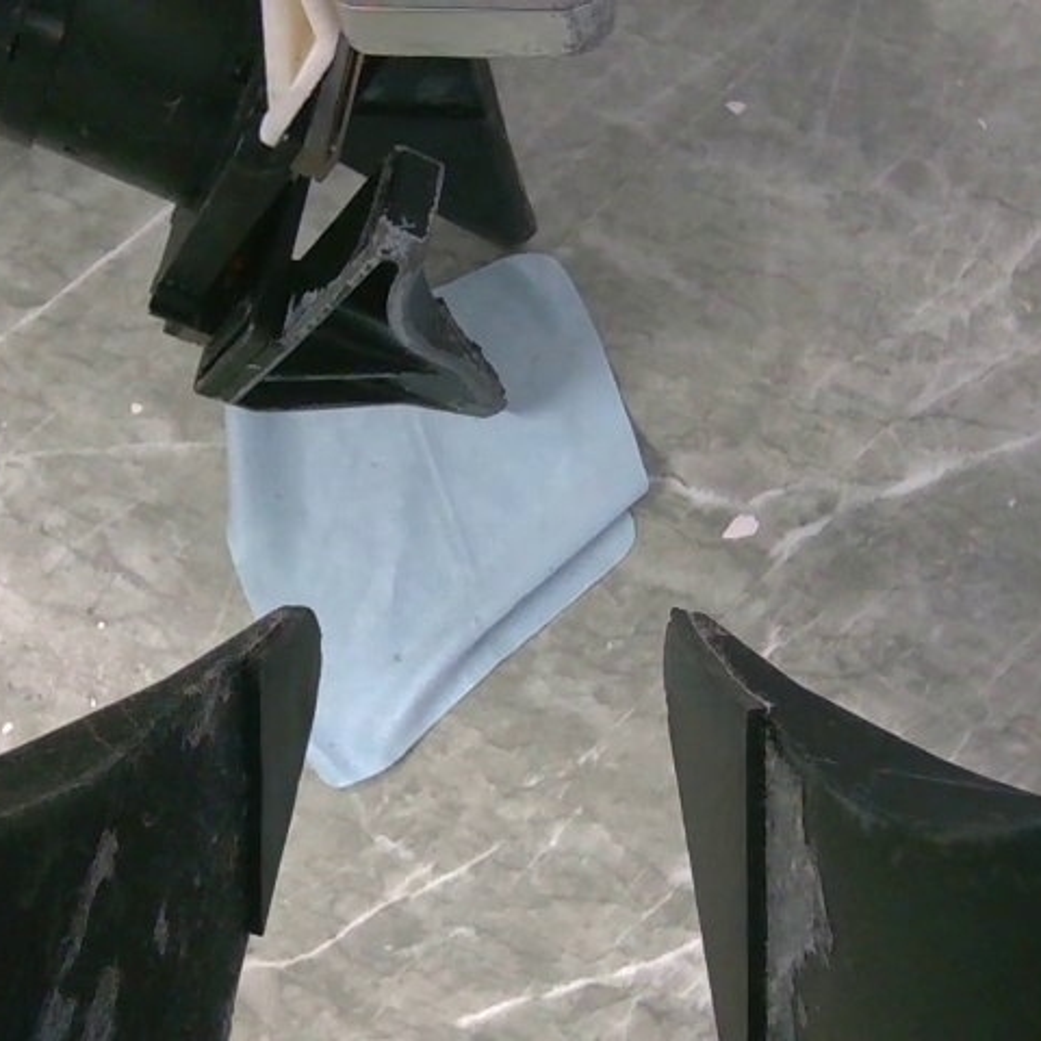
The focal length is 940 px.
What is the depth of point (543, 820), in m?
0.295
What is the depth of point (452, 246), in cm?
30.6
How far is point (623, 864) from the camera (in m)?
0.292
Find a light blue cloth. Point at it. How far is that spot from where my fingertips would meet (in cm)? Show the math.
Where the fingertips would meet: at (490, 634), depth ≈ 14.9 cm
Light blue cloth: at (423, 521), depth ≈ 30.2 cm
Ahead = object depth - fingertip depth = 30.2 - 14.9 = 15.3 cm
Right of the fingertips ≈ -2.7 cm
Down from the fingertips ≈ -1.7 cm
Straight-line distance = √(ahead² + right² + down²) = √(15.3² + (-2.7)² + (-1.7)²) = 15.6 cm
